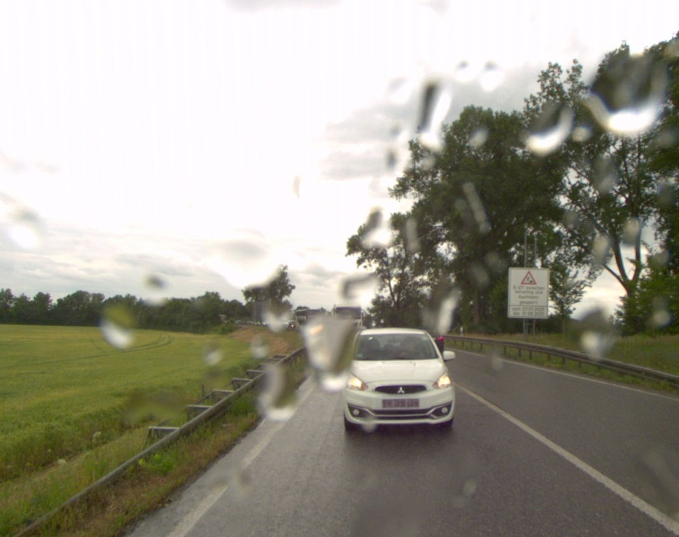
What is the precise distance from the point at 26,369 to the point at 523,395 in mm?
27540

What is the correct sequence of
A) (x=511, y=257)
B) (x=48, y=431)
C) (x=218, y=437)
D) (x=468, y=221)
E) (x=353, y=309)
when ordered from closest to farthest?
(x=218, y=437) < (x=48, y=431) < (x=353, y=309) < (x=468, y=221) < (x=511, y=257)

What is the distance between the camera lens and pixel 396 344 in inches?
317

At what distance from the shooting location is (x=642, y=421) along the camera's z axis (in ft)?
25.4

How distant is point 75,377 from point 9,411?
968 cm

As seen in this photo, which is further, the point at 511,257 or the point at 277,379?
the point at 511,257

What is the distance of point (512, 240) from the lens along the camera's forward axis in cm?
6421

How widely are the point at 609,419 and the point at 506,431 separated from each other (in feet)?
6.90

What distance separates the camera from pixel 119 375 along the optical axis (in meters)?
25.4

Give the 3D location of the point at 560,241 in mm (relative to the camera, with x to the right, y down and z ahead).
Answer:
(28627, -3370, 63033)

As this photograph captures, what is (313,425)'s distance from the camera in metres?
8.15

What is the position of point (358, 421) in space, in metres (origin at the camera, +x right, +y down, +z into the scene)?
(0.28, 2.08, 6.59)

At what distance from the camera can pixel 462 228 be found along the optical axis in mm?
57154

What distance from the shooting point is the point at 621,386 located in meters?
11.7

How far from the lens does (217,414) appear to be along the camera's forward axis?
24.9 feet

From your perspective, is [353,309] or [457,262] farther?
[457,262]

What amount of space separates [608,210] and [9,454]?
5056 centimetres

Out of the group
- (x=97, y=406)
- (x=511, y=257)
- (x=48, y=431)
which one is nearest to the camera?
(x=48, y=431)

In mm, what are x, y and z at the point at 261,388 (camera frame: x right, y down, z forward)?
(-1689, 2712, 11180)

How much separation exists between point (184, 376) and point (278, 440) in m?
17.6

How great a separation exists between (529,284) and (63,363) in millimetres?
28605

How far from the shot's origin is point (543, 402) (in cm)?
965

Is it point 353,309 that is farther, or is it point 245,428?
point 353,309
